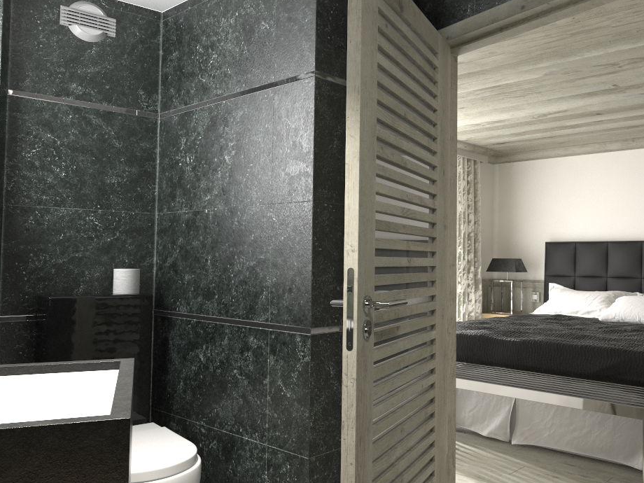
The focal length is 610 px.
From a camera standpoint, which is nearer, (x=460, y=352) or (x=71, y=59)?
(x=71, y=59)

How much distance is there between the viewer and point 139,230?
3633 millimetres

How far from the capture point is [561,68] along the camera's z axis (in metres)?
4.26

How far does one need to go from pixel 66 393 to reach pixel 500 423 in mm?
3433

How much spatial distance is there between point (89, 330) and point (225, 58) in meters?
1.52

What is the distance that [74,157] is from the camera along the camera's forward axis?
346 centimetres

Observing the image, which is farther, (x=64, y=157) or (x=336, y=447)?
(x=64, y=157)

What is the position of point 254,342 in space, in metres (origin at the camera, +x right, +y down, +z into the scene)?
(-0.31, 0.48, 2.96)

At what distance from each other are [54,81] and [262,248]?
148 cm

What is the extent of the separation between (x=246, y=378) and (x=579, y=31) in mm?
2784

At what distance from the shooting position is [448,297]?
9.61ft

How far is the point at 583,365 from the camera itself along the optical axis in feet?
13.5

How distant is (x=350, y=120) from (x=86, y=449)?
123 cm

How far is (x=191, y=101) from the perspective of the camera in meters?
3.45

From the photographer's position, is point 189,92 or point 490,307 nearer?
point 189,92

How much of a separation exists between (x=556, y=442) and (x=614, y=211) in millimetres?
3597

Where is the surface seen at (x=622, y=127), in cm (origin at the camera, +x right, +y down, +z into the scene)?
(311, -119, 597)

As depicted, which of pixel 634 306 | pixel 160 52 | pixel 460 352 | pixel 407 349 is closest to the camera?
pixel 407 349

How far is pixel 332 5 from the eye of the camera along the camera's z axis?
2.78 metres

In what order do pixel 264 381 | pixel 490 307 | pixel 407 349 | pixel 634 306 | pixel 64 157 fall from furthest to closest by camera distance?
pixel 490 307
pixel 634 306
pixel 64 157
pixel 264 381
pixel 407 349

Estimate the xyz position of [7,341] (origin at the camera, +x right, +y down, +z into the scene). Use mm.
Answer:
(-1528, 490, 3283)

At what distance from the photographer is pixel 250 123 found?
3045mm

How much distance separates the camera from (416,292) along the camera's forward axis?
2508 millimetres
